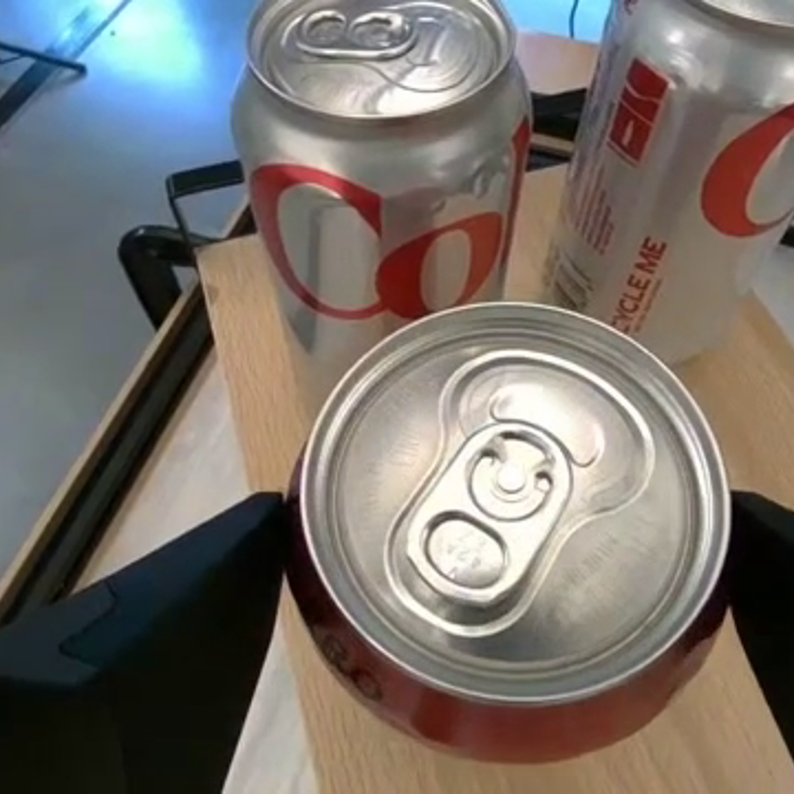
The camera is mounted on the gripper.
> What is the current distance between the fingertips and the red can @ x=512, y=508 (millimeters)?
The fingertips are 17 millimeters from the red can @ x=512, y=508.
